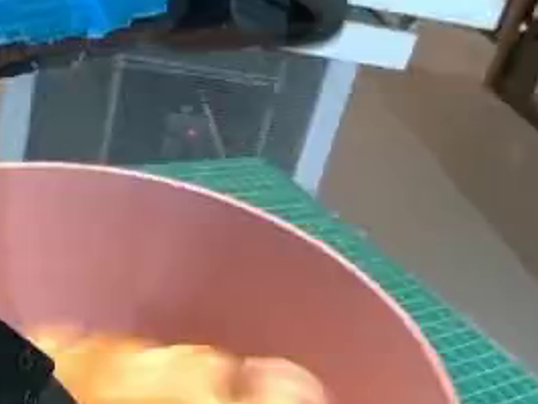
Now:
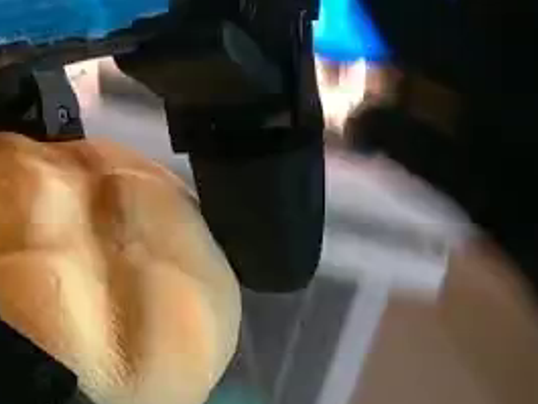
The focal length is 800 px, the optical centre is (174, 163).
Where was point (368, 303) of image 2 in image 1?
[333, 76]
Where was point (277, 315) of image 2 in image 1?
[246, 96]
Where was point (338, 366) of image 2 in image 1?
[307, 137]
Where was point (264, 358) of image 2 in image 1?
[236, 137]
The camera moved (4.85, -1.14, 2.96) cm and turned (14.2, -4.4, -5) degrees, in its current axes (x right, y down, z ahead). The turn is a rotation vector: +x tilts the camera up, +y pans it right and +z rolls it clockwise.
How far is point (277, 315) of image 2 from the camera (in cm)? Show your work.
Same point in image 1: (246, 96)
Lens distortion: small
With the camera's turn undone = (246, 96) rotated by (-14.2, 4.4, 5) degrees = (307, 305)
Disparity in x = 307 - 277 = 30 px
Pixels from centre = 307 - 174 = 133 px
Depth = (focal length · move right - pixels from centre · move ahead) / disparity = (800 · 4.85 - 133 · 2.96) / 30 = (3880 - 393.68) / 30 = 3486.32 / 30 = 116.2 cm
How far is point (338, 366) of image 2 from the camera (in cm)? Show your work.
Same point in image 1: (307, 137)
Lens distortion: small
With the camera's turn undone = (307, 137) rotated by (-14.2, 4.4, 5) degrees = (368, 354)
Disparity in x = 368 - 338 = 30 px
Pixels from centre = 368 - 174 = 194 px
Depth = (focal length · move right - pixels from centre · move ahead) / disparity = (800 · 4.85 - 194 · 2.96) / 30 = (3880 - 574.24) / 30 = 3305.76 / 30 = 110.2 cm
